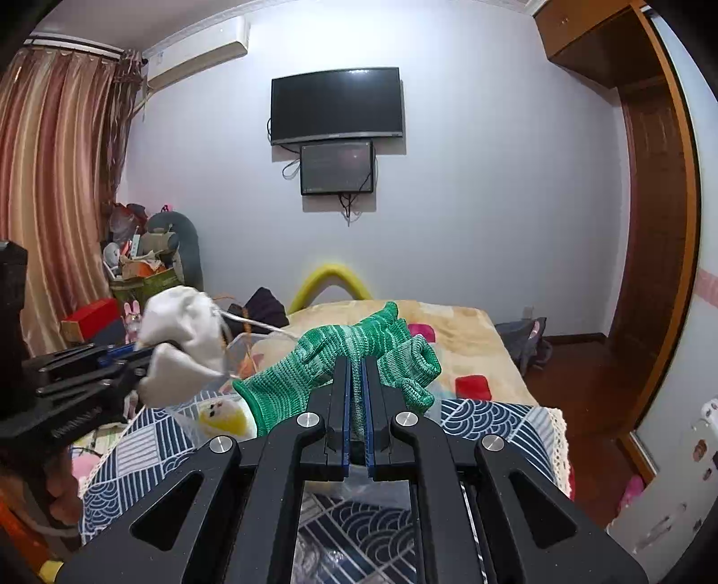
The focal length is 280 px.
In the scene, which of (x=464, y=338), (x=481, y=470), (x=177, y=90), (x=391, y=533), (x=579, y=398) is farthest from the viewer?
(x=177, y=90)

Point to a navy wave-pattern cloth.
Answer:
(494, 427)

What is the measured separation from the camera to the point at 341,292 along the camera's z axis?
5.409 ft

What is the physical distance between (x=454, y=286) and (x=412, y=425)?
160.2 centimetres

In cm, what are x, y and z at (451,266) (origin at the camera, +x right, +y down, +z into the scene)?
(57.5, -18.9, 152.3)

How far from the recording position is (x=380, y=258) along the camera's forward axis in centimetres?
155.7

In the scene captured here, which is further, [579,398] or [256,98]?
[256,98]

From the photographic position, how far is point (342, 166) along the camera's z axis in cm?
133.5

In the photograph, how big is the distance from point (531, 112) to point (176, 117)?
7.625ft

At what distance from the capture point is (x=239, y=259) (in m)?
1.647

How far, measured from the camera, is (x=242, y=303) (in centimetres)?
175.1

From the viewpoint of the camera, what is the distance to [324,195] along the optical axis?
4.809ft

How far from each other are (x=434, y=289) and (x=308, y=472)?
1599mm

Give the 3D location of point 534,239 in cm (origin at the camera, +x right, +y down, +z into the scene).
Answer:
(111.4, -36.0, 139.5)

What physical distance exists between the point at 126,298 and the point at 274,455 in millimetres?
1808

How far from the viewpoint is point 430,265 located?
1.537 m

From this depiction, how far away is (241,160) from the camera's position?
56.25 inches

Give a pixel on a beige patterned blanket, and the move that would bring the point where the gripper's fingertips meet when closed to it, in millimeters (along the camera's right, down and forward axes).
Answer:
(449,342), offset (275, 85, 613)

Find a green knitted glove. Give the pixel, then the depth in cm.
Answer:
(314, 360), 13.2 cm

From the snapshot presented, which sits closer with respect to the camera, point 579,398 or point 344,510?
point 344,510
